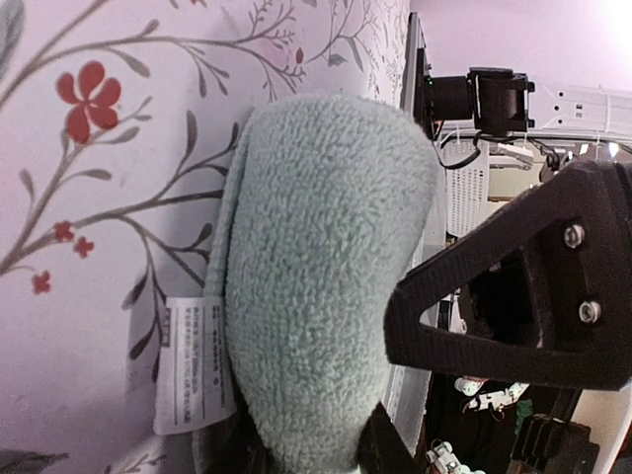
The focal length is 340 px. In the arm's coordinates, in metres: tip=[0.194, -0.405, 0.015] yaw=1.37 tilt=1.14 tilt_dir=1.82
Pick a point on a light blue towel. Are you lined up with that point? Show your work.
Light blue towel: at (332, 177)
Where the gripper would land, going straight down: (261, 388)
Error right in the image ≈ -0.014 m, ignoring height (the point only appears right of the landing spot because of the viewpoint)
Error up in the image ≈ 0.065 m
Image right, in the arm's axes = (cos(yaw), sin(yaw)) = (cos(1.37), sin(1.37)) = (0.199, 0.980)
Image up, in the arm's axes = (-sin(yaw), cos(yaw)) = (-0.980, 0.199)
Move = error right · image right + error up · image up = -0.014 · (0.199, 0.980) + 0.065 · (-0.980, 0.199) = (-0.066, -0.001) m
Goal = tip + move = (0.194, -0.405) + (-0.066, -0.001) = (0.128, -0.406) m
Distance to move = √((-0.066)² + (-0.001)²) = 0.066 m
Lined up (within 0.02 m)? 0.066 ≥ 0.02, so no
